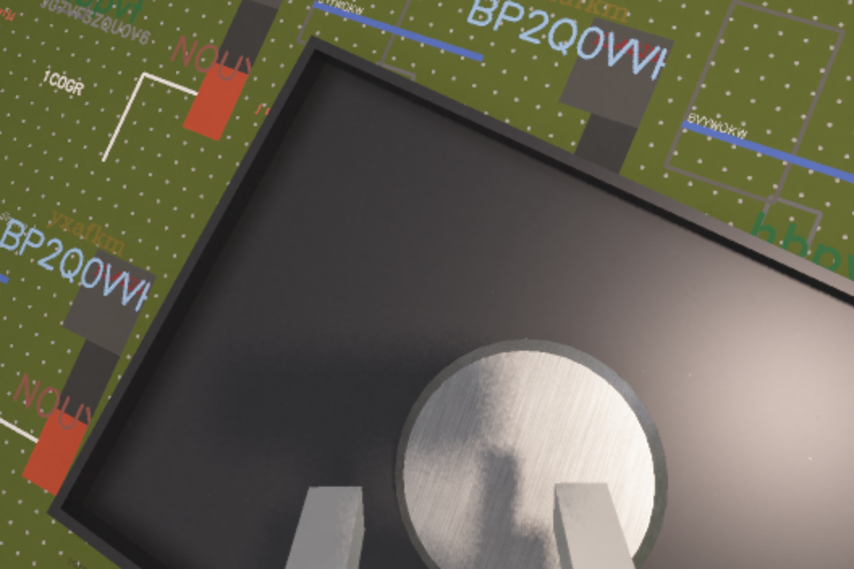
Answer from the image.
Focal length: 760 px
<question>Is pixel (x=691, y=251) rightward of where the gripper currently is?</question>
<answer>yep</answer>
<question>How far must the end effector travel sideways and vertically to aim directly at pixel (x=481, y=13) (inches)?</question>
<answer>0 inches right and 3 inches up</answer>
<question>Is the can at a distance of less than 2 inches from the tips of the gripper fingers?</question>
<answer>nope</answer>
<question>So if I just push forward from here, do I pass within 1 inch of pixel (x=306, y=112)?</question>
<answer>nope</answer>
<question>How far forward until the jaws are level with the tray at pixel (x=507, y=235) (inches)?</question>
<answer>6 inches</answer>
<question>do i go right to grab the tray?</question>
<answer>yep</answer>
